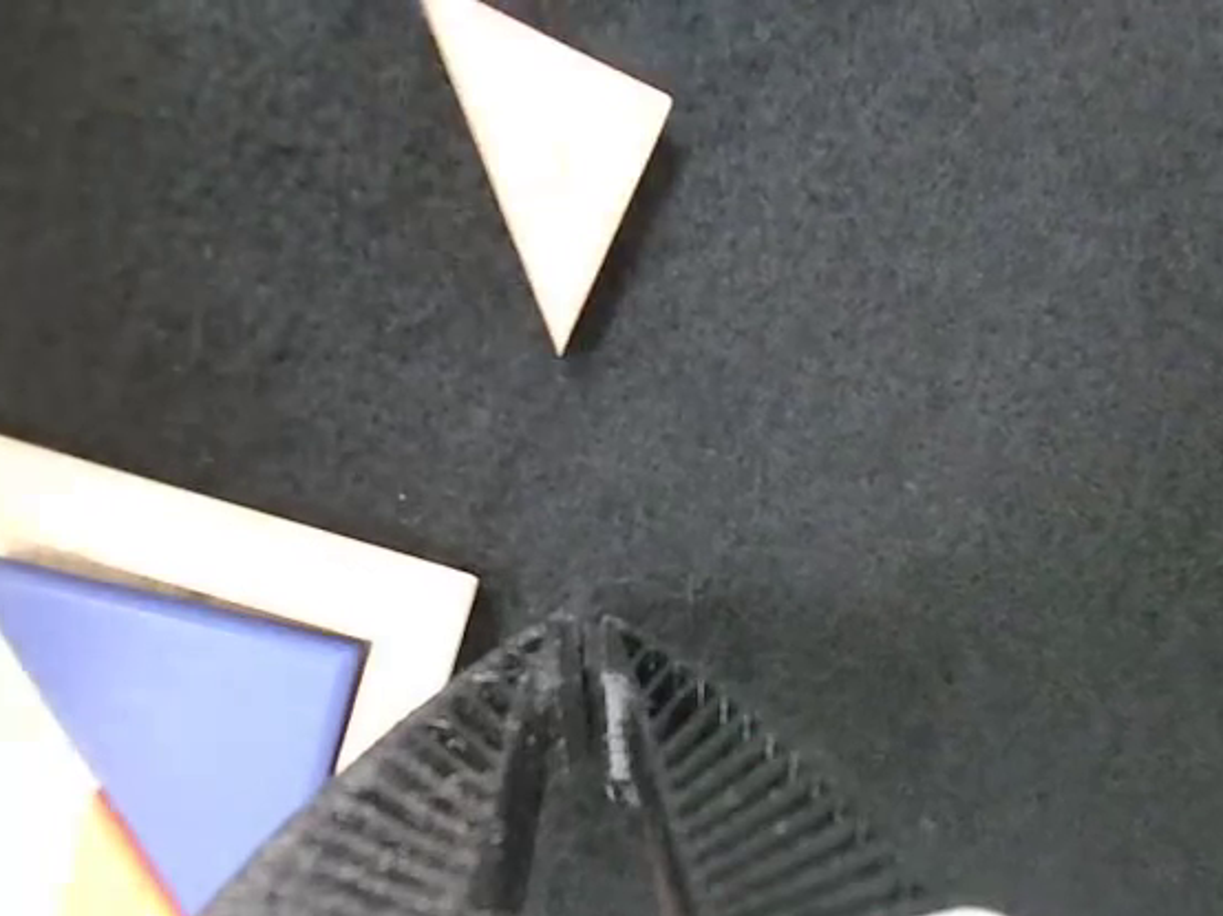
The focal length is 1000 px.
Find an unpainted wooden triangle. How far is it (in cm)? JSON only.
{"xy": [548, 144], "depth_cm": 13.4}
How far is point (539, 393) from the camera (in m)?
0.135
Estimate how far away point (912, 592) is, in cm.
14.1
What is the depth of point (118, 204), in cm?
12.9
